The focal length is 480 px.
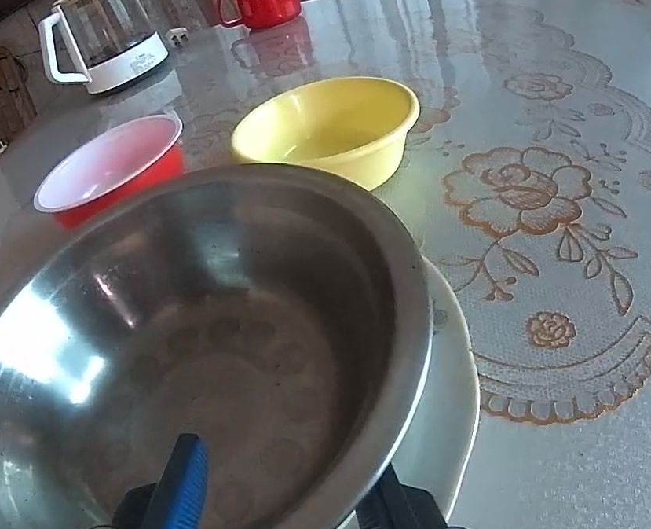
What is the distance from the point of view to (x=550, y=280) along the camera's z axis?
20.2 cm

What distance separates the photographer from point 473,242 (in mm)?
229

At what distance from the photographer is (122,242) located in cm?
20.0

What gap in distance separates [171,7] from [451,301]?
6.118 ft

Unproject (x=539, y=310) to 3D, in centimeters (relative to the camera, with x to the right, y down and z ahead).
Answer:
(9.1, 1.8, 19.1)

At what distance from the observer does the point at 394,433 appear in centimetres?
10.8

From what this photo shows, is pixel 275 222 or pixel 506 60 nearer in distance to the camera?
pixel 275 222

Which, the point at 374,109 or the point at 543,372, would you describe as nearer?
the point at 543,372

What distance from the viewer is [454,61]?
397mm

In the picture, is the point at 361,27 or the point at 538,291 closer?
the point at 538,291

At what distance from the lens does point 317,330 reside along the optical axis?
0.609ft

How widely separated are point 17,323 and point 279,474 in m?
0.131

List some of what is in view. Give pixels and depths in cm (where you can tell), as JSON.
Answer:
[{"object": "glass kettle", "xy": [107, 37]}, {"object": "steel bowl", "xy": [194, 336], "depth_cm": 20.2}, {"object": "white flower-patterned plate", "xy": [453, 398], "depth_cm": 12.8}, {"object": "red bowl", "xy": [111, 170], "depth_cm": 33.1}, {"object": "yellow bowl", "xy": [327, 127], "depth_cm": 31.8}]

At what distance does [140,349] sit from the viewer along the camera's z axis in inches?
7.96

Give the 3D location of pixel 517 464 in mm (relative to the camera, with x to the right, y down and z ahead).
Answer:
(68, 66, 147)

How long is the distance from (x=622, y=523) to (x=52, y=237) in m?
0.399

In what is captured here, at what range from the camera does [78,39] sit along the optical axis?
0.553 metres

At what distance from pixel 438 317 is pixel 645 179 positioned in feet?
0.616
